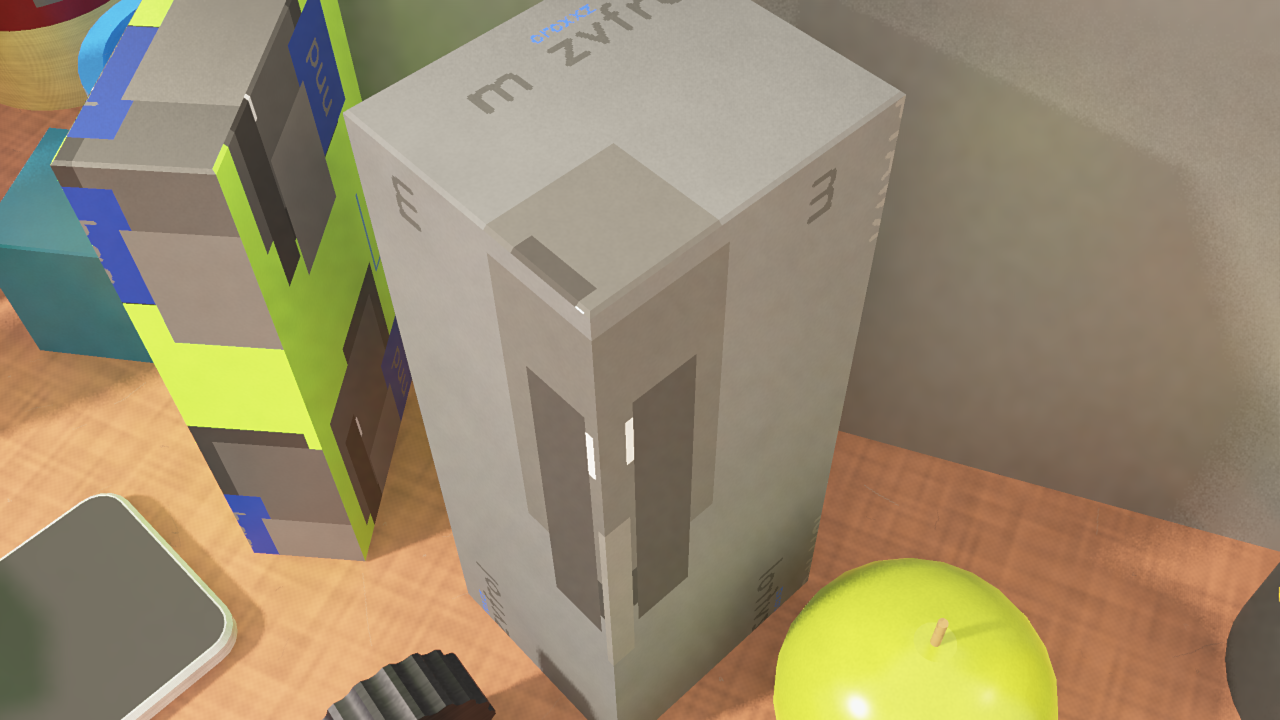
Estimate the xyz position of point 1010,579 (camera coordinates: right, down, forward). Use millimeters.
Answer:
(113, 67, 377)

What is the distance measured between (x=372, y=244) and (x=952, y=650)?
20.0 cm

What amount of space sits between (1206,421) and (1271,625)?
0.188ft

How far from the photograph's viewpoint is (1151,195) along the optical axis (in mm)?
297

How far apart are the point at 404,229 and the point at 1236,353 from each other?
22.3 centimetres

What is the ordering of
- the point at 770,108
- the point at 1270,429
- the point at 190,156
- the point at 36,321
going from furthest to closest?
the point at 36,321
the point at 1270,429
the point at 190,156
the point at 770,108

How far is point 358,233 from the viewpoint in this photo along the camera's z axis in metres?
0.353

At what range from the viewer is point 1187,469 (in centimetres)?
36.7

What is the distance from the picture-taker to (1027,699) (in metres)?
0.293

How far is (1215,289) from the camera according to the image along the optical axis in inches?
12.28

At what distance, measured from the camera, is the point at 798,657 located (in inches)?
12.15

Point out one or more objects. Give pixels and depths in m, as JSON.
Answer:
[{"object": "box", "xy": [630, 318], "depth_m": 0.204}]

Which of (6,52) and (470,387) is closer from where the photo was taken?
(470,387)

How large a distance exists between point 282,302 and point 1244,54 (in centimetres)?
22.2

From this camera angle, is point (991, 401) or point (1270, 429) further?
point (991, 401)

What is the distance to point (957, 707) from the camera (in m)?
0.286

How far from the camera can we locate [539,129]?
0.726ft

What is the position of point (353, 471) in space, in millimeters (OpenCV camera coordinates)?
(-84, 33, 363)
